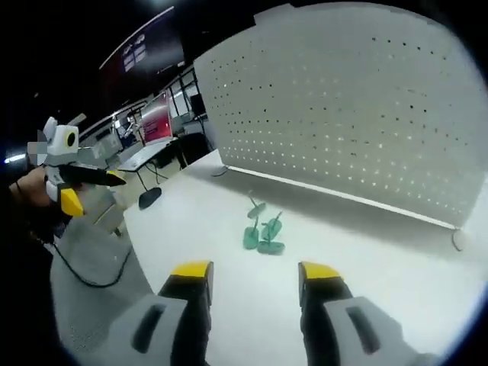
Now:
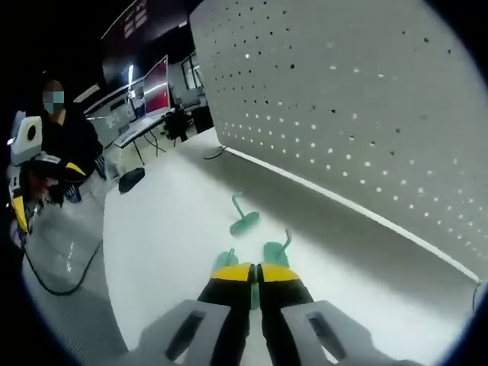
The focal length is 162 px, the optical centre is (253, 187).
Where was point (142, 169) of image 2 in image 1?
[158, 189]
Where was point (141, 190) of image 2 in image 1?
[162, 205]
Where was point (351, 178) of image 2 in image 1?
[322, 173]
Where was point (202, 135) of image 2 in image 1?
[204, 158]
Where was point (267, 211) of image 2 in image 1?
[273, 204]
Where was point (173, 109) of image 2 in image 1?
[175, 138]
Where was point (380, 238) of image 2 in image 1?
[349, 207]
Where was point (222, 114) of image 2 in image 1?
[226, 141]
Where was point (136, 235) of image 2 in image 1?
[169, 236]
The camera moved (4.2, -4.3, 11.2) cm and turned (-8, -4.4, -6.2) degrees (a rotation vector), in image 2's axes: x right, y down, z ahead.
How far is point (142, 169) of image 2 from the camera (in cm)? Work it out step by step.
Same point in image 1: (158, 189)
Lens distortion: too large to triangulate
Depth ~ 39.2 cm
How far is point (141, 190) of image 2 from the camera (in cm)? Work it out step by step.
Same point in image 1: (162, 205)
Lens distortion: too large to triangulate
Depth ~ 33.7 cm
